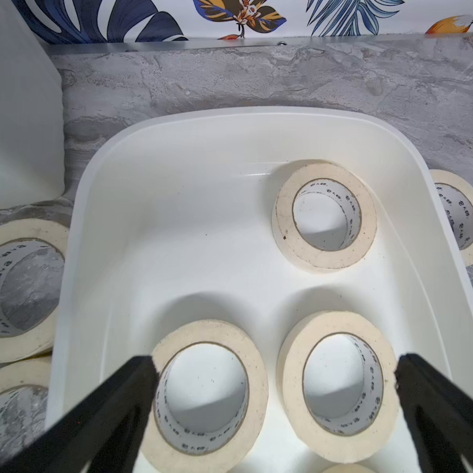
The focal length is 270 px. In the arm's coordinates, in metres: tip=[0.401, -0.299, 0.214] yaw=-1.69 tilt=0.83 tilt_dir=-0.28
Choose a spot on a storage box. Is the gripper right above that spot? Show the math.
Storage box: pixel (166, 245)
Going straight down, the gripper lands at: (246, 342)
Error right in the image ≈ -0.091 m
Error up in the image ≈ 0.092 m
Image right, in the arm's axes = (cos(yaw), sin(yaw)) = (cos(-1.69), sin(-1.69)) = (-0.119, -0.993)
Image up, in the arm's axes = (-sin(yaw), cos(yaw)) = (0.993, -0.119)
Move = error right · image right + error up · image up = -0.091 · (-0.119, -0.993) + 0.092 · (0.993, -0.119) = (0.102, 0.079) m
Goal = tip + move = (0.401, -0.299) + (0.102, 0.079) = (0.503, -0.220) m
Distance to move = √(0.102² + 0.079²) = 0.129 m
Lined up (within 0.02 m)? 0.129 ≥ 0.02, so no
